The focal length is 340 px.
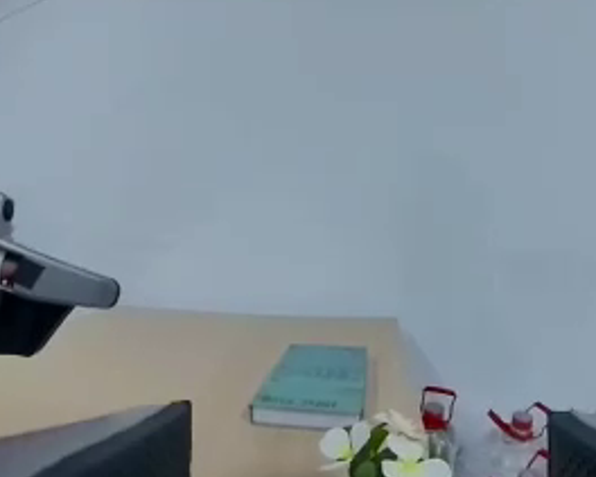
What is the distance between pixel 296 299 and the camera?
1.06 meters

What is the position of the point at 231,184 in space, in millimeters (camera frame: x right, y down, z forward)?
(-213, -172, 1092)

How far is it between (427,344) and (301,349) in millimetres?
511

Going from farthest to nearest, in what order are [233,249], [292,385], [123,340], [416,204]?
1. [233,249]
2. [416,204]
3. [123,340]
4. [292,385]

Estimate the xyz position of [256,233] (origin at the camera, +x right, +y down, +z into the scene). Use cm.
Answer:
(-13.2, -1.5, 108.3)

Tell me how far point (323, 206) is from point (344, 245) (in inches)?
5.17

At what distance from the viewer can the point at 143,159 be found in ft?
3.83

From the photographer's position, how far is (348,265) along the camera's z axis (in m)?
1.02

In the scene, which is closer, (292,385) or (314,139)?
(292,385)

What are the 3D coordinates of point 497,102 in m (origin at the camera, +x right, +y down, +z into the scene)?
(0.589, -0.421, 0.882)

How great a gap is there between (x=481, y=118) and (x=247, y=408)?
0.97 m

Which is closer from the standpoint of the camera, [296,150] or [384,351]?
[384,351]

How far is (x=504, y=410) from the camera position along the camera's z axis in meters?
0.93

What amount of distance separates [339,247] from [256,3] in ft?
2.82

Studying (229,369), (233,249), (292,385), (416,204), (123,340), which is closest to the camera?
(292,385)

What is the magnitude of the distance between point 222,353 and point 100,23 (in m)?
1.35

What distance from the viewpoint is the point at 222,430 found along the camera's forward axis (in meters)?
0.45

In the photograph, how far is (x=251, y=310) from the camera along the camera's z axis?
3.622ft

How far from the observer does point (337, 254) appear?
102.5 cm

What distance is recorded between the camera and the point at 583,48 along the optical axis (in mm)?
796

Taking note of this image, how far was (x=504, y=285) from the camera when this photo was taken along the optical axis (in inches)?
35.91

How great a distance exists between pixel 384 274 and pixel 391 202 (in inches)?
8.62

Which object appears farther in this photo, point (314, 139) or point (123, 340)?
point (314, 139)
